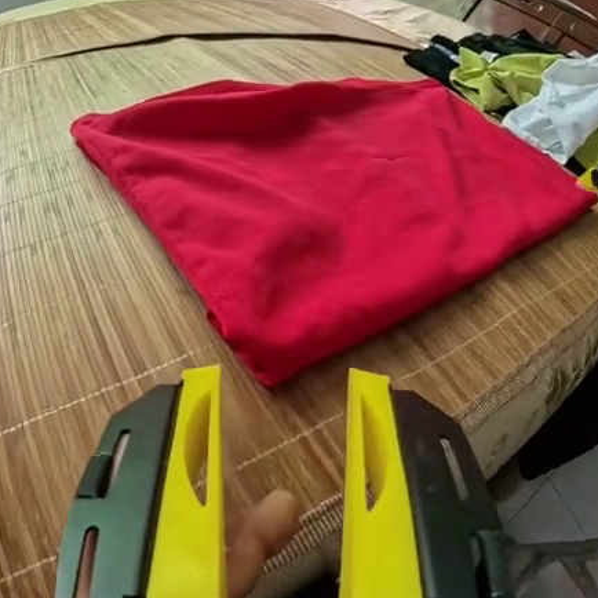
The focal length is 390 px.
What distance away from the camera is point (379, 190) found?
0.433 m

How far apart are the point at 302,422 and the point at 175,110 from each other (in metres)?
0.365

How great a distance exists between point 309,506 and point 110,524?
157 millimetres

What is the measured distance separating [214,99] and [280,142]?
0.092 m

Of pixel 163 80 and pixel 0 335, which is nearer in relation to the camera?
pixel 0 335

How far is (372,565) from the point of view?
6.1 cm

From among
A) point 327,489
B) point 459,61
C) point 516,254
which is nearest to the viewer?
point 327,489

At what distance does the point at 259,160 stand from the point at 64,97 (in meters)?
0.372

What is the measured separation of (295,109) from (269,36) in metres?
0.577

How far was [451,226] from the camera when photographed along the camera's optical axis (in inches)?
16.20

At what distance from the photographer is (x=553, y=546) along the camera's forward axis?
2.048ft

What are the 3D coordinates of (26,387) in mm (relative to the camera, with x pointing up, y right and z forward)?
(-50, -175, 208)

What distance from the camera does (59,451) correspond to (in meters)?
0.187

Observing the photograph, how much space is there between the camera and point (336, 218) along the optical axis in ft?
1.244

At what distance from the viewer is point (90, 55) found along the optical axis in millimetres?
657

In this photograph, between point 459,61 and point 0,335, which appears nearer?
point 0,335

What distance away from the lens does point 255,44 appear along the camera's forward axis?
0.808 meters

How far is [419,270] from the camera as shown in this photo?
12.99 inches

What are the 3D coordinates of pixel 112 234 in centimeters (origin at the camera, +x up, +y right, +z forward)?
(6.0, -15.9, 31.5)

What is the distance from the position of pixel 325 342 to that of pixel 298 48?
2.808 ft

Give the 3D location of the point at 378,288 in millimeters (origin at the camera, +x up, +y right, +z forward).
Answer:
(9, 62, 304)

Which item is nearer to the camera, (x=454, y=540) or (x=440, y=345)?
(x=454, y=540)

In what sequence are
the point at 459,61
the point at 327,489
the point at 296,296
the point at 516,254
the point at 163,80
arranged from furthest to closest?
the point at 459,61 → the point at 163,80 → the point at 516,254 → the point at 296,296 → the point at 327,489
